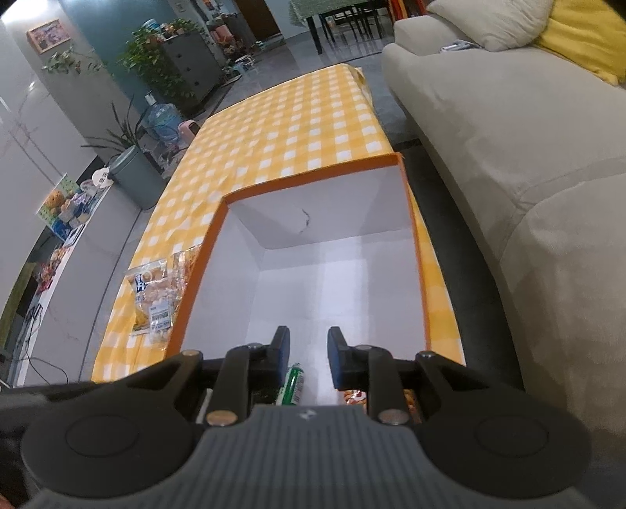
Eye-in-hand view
* **the point at [481, 380] depth from viewpoint:** 6.8cm
* **d(the point at [494, 435], the point at [481, 380]):** 2.5cm
* **measured depth of the point at [331, 320]:** 31.3cm
* **depth reading for the point at [134, 328]:** 42.9cm
* **the point at [540, 302] observed depth:** 31.3cm
* **farther one between the point at [382, 161] and the point at [494, 435]:** the point at [382, 161]
